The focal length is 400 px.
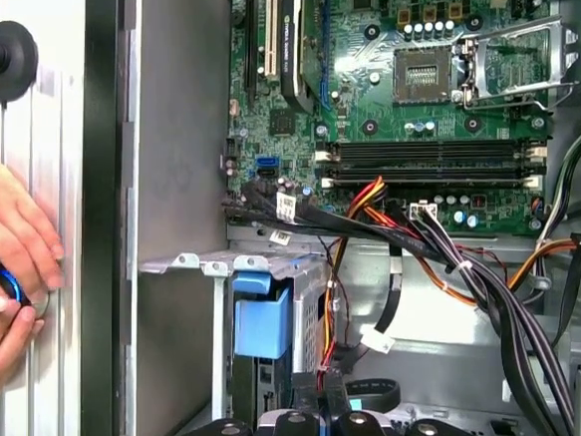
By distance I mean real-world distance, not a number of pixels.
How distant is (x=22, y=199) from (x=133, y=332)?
0.287 m

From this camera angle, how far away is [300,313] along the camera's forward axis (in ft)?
0.629

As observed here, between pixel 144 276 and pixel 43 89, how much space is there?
29.7 centimetres

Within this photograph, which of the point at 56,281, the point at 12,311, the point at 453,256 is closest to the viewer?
the point at 453,256

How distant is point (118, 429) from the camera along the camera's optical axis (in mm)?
189

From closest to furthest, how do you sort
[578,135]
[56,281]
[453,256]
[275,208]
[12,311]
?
[453,256] < [275,208] < [578,135] < [12,311] < [56,281]

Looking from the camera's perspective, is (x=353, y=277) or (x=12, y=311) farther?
(x=12, y=311)

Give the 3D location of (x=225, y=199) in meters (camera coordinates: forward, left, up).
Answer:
(0.323, 0.053, 0.015)

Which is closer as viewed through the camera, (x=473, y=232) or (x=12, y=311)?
(x=473, y=232)

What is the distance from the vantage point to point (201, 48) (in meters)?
0.294

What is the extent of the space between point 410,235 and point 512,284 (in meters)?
0.086

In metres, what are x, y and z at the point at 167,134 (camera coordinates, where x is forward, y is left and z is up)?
(0.253, 0.078, 0.053)

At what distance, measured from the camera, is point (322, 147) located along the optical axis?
0.981ft

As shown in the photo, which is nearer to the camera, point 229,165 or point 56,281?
point 229,165

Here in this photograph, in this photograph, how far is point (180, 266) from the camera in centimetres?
19.3

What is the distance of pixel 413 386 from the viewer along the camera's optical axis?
315 mm

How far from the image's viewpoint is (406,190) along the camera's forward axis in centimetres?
29.8

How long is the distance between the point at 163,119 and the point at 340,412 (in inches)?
7.96

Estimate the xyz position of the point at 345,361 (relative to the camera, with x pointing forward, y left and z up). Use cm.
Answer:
(28.1, -3.9, -10.3)

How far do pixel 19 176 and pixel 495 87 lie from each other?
0.460 metres

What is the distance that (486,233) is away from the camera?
0.961 feet

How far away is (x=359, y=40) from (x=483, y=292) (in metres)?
0.209

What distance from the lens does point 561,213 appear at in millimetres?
268
